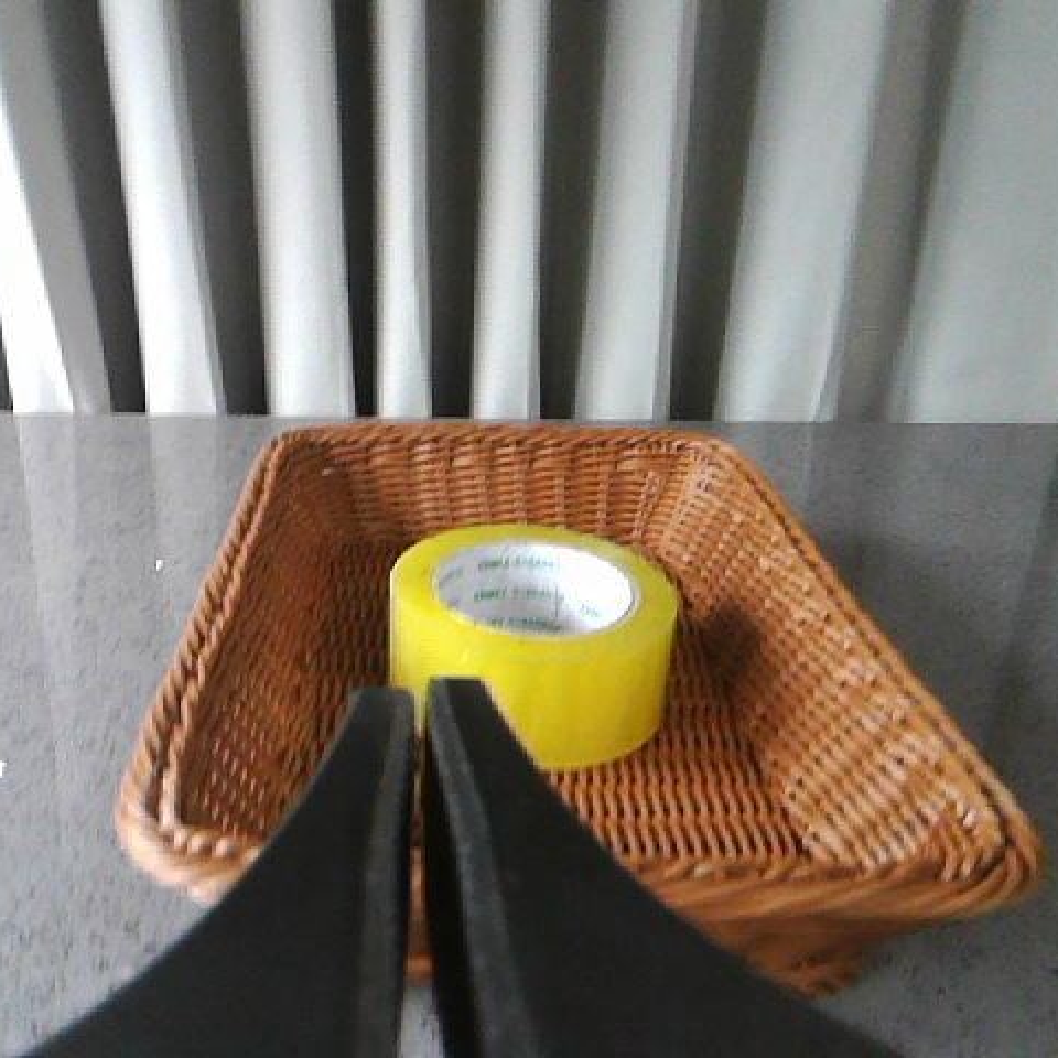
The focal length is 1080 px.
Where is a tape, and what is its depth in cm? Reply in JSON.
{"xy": [554, 616], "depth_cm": 46.0}
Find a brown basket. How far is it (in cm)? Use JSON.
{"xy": [807, 805], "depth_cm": 36.7}
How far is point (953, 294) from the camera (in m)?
0.773
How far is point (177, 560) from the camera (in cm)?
57.0
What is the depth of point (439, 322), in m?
0.784
